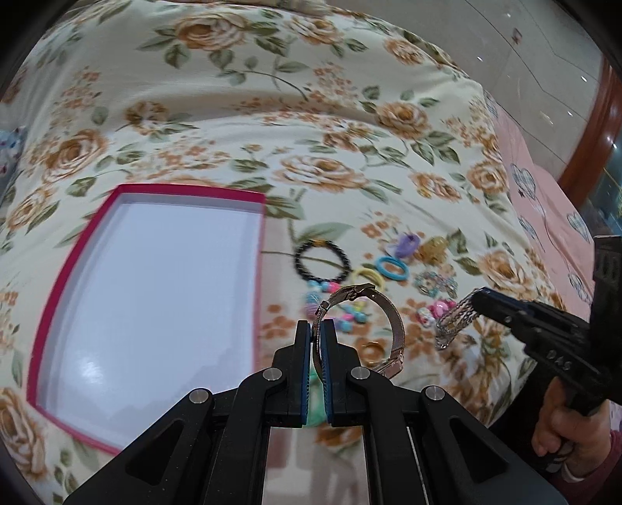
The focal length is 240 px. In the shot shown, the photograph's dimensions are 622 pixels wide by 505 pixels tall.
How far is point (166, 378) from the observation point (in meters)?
0.150

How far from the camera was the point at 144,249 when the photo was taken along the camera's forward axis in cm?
21.6

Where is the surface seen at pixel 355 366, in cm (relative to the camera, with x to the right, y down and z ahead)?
(1.6, 3.9, 8.6)

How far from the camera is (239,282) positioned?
22.8cm

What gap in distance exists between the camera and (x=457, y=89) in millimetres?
552

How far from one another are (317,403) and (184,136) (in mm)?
504

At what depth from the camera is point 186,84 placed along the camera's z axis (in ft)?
1.144

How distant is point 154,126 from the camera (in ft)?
1.195

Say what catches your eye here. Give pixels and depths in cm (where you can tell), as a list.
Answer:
- glass bead bracelet [435,281]
- box [149,295]: 18.9 cm
- chain [453,322]
- blue ring [393,267]
- black bracelet [322,260]
- bed [311,116]: 51.2 cm

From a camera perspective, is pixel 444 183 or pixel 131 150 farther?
pixel 444 183

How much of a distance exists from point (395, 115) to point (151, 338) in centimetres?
74.1

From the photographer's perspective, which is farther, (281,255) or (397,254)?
(397,254)

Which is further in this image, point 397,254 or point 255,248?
point 397,254

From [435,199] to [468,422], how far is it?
0.466 meters

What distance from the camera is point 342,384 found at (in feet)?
0.247

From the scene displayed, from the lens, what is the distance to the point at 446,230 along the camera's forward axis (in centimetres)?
36.2

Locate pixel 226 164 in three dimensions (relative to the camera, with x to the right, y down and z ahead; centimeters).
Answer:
(-14.5, -16.7, 35.3)

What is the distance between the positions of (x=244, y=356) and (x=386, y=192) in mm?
332
